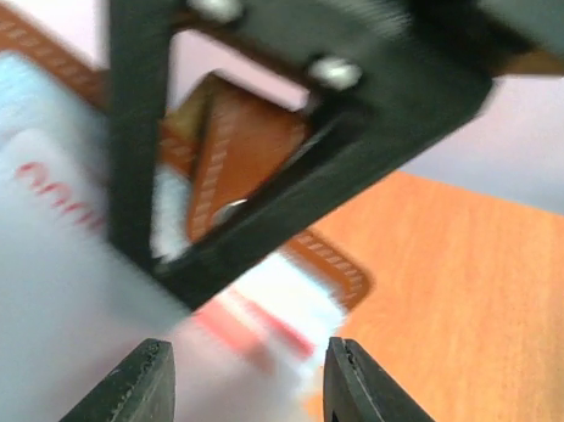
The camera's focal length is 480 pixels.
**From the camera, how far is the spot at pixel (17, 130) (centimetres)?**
Approximately 8.3 centimetres.

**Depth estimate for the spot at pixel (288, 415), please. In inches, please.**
Approximately 4.3 inches.

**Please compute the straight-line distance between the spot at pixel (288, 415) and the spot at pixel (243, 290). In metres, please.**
Approximately 0.031 metres.

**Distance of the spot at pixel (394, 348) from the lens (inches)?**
Approximately 19.5 inches.

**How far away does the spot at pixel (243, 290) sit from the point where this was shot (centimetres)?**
Approximately 10.4 centimetres.

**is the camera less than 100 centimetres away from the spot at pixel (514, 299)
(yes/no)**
Yes.

